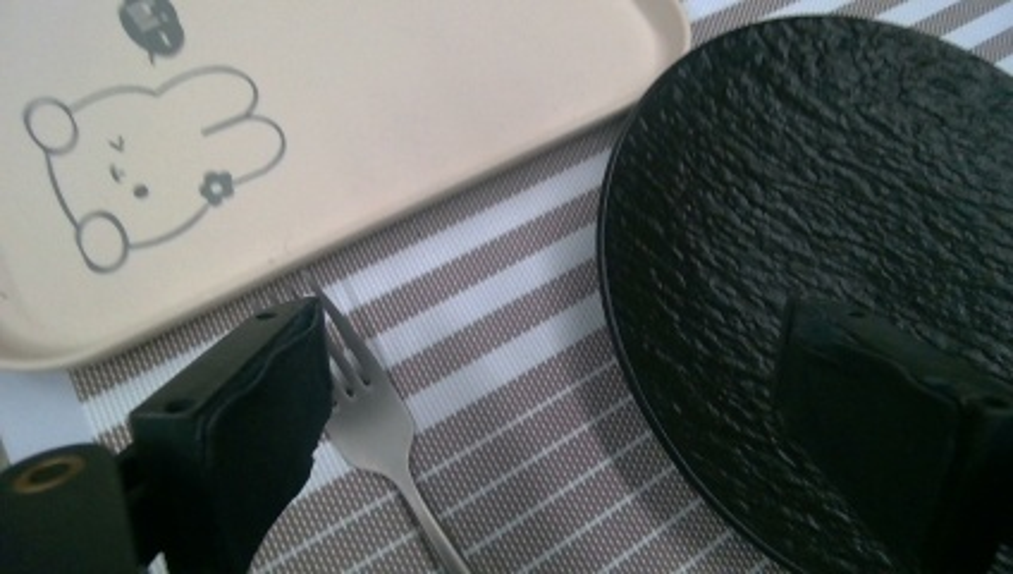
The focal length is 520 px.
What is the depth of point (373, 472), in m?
0.155
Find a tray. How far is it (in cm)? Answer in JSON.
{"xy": [230, 130], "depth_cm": 18.0}
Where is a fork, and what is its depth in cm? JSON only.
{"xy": [371, 424], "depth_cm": 15.8}
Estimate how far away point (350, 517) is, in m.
0.152
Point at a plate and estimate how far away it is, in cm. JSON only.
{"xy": [811, 173], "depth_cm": 19.4}
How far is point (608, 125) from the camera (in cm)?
20.3
